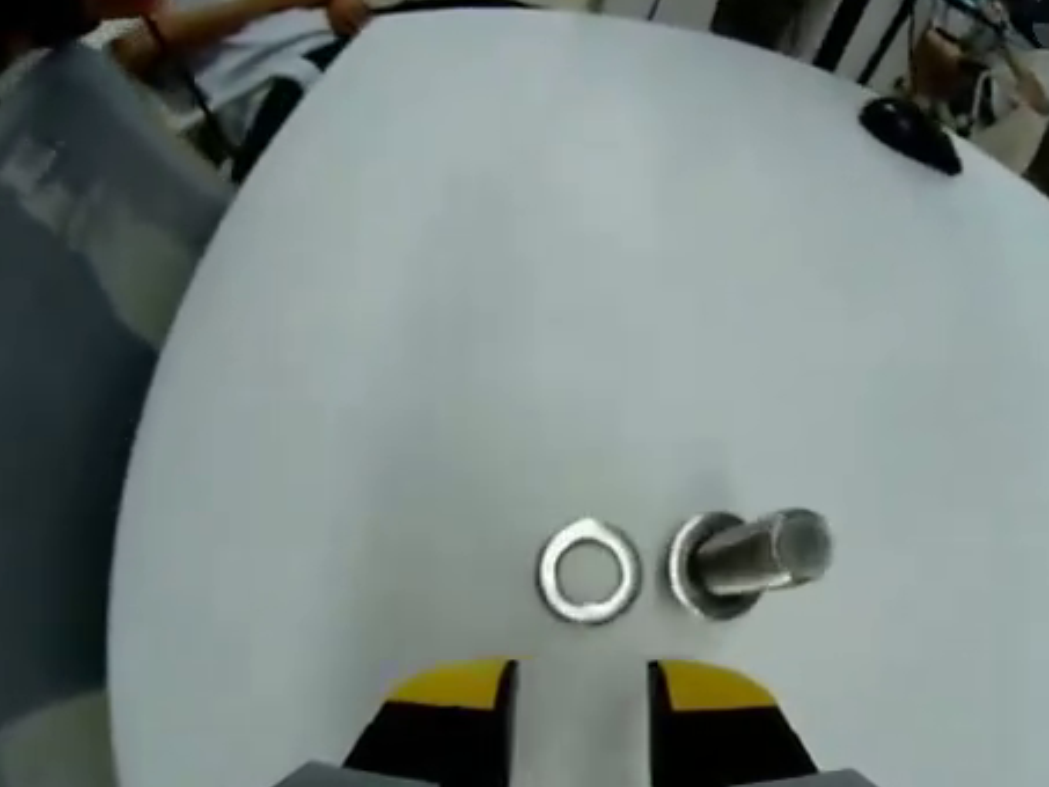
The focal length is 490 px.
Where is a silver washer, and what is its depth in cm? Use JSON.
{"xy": [584, 531], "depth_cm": 16.3}
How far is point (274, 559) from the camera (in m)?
0.152
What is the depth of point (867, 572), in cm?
16.6
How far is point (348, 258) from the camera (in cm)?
19.5
